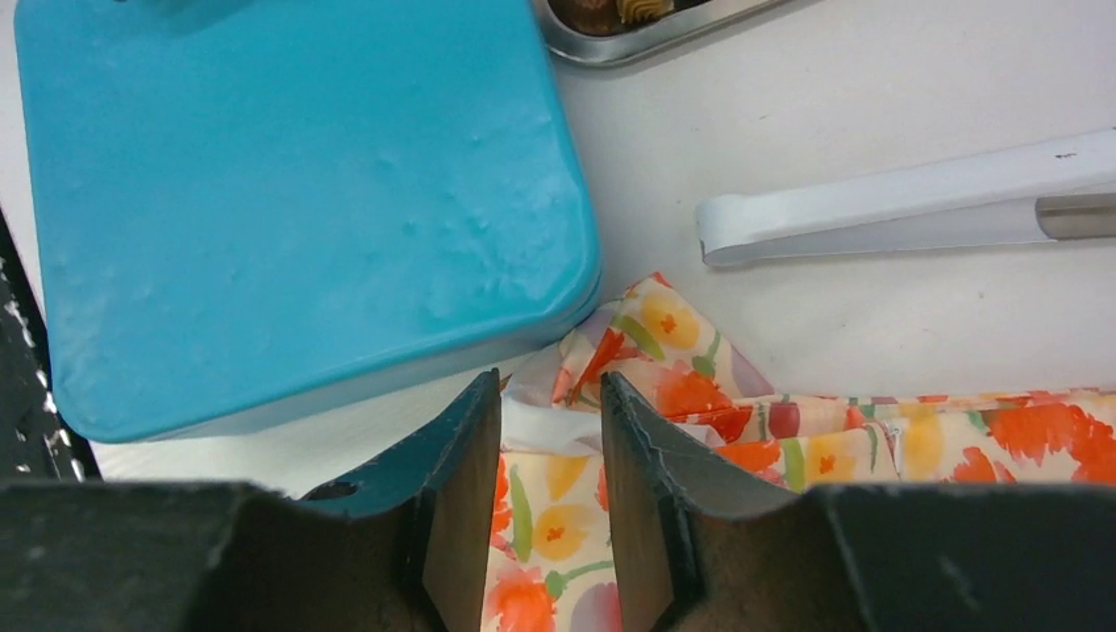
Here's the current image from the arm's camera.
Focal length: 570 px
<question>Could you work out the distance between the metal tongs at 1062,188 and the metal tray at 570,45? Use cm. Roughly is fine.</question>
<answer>Approximately 19 centimeters</answer>
